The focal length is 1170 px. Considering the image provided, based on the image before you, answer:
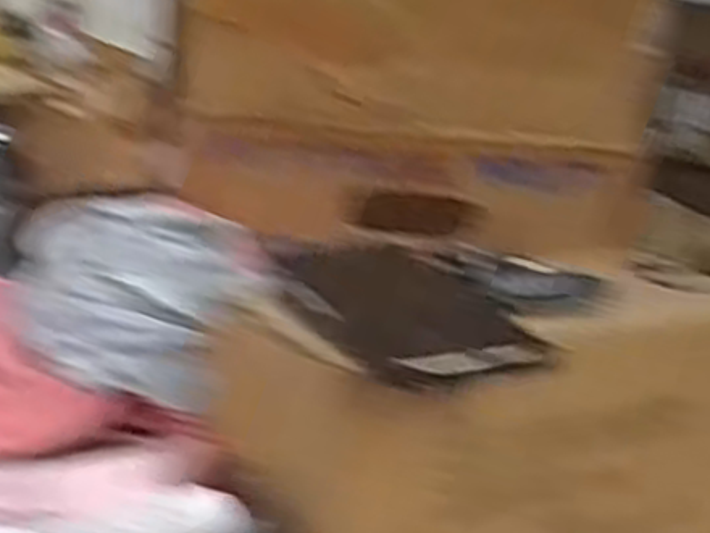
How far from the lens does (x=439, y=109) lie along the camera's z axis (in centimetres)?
80.3

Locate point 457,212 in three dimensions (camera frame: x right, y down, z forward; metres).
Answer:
(0.073, -0.038, 0.827)

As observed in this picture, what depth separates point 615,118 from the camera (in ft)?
2.599

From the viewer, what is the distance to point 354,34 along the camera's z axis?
780 millimetres

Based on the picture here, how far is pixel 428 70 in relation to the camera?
0.793 metres

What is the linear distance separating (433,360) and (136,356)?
0.650 ft

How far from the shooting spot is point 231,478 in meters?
0.536

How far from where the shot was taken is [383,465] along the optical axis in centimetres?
51.5

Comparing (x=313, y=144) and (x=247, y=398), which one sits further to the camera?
(x=313, y=144)

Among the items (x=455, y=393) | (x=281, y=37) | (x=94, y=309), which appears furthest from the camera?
(x=281, y=37)

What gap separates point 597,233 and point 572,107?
3.76 inches

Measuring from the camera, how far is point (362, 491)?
0.516 m

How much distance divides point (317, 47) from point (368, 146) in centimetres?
7.6

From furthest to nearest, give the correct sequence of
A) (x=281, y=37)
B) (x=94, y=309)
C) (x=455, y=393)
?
1. (x=281, y=37)
2. (x=94, y=309)
3. (x=455, y=393)

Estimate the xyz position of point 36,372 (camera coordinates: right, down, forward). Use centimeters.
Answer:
(-16.7, 5.6, 62.8)

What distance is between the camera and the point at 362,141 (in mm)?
810

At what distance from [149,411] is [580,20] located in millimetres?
381

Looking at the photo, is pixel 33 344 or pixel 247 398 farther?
pixel 33 344

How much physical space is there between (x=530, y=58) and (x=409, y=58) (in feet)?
0.267

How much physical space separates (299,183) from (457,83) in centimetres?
12.8

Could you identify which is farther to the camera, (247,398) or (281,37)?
(281,37)

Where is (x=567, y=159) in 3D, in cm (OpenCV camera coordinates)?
(14.7, -7.5, 80.6)

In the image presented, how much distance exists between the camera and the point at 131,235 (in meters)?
0.647
